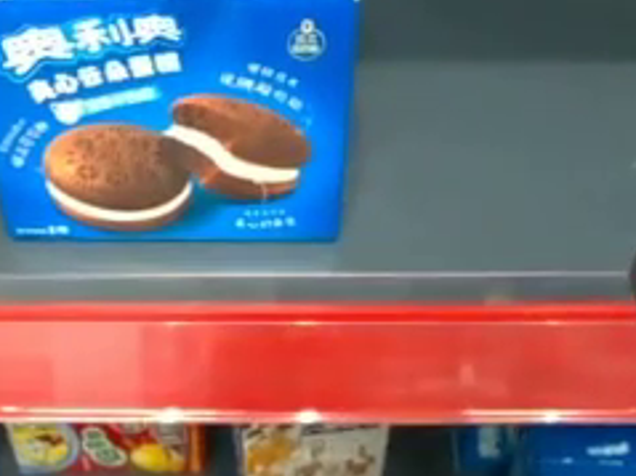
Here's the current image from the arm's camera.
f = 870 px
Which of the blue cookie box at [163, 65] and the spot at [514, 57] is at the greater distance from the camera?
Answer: The spot at [514, 57]
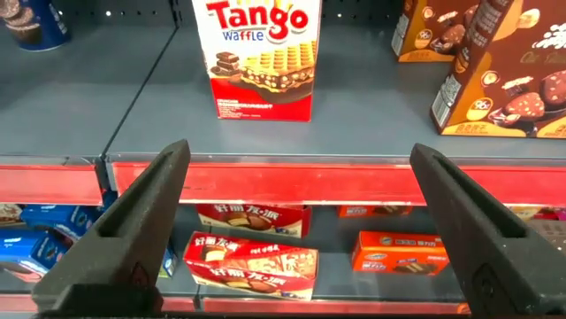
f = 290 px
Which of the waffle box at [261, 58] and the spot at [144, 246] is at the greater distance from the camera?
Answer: The waffle box at [261, 58]
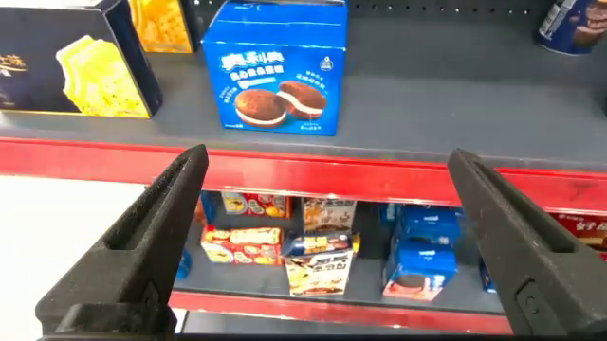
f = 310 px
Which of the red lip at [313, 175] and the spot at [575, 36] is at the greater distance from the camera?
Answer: The spot at [575, 36]
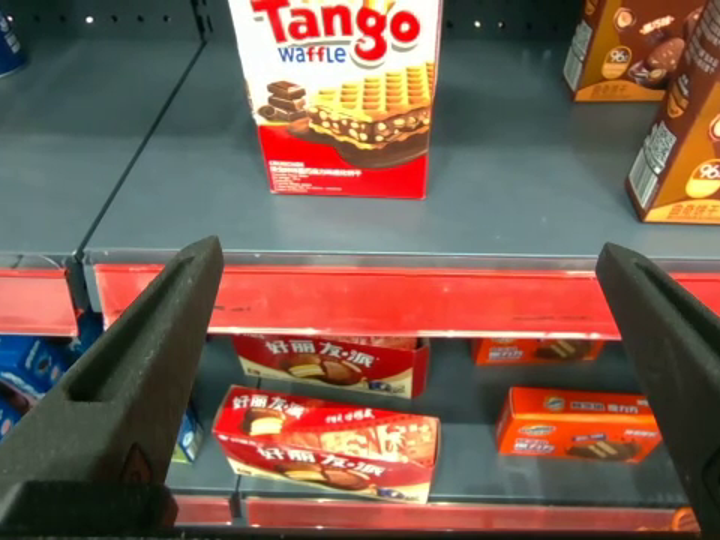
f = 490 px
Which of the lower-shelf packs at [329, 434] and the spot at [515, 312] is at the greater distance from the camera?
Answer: The lower-shelf packs at [329, 434]
